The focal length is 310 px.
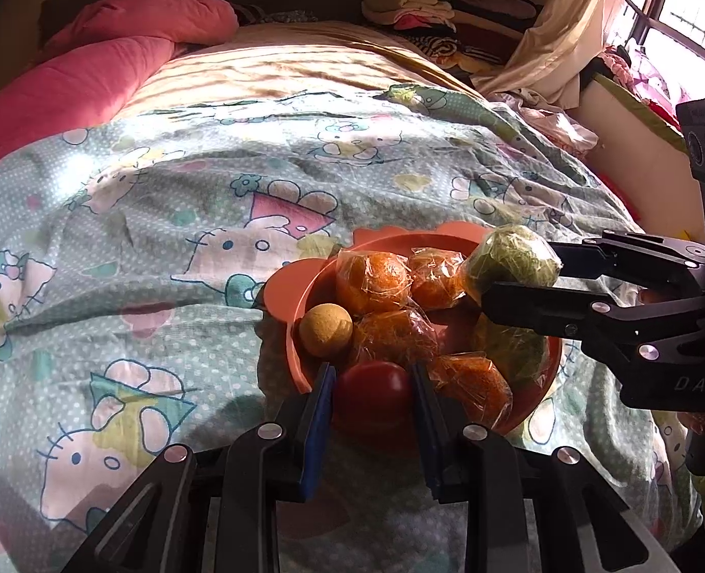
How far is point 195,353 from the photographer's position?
14.7 cm

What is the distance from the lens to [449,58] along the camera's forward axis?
113.8 cm

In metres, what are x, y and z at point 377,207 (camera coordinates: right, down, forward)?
(0.017, -0.056, 0.219)

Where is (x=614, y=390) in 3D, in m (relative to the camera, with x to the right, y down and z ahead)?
(0.193, 0.075, 0.163)

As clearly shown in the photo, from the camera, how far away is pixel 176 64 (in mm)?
517

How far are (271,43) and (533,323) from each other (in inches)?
38.33

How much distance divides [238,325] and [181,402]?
5.1 cm

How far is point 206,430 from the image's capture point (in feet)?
0.406

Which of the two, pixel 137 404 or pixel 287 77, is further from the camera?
pixel 287 77

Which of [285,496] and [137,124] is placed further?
[137,124]

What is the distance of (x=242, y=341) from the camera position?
15.5 cm

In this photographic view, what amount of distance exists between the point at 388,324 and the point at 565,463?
0.101 metres

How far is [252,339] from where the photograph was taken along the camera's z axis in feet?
0.512

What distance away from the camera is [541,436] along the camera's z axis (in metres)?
0.140

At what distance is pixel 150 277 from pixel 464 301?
0.185 m

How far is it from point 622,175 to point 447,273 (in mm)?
1610

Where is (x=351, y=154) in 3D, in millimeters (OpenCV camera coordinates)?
(-2, -127, 287)

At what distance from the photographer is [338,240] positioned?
21.0 cm

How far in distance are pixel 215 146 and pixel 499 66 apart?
157.1 cm

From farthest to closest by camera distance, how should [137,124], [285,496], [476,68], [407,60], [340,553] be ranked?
[476,68], [407,60], [137,124], [340,553], [285,496]

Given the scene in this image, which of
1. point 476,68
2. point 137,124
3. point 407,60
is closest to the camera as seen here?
point 137,124

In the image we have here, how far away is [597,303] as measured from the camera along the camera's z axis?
0.086m

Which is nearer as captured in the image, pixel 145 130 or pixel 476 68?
pixel 145 130
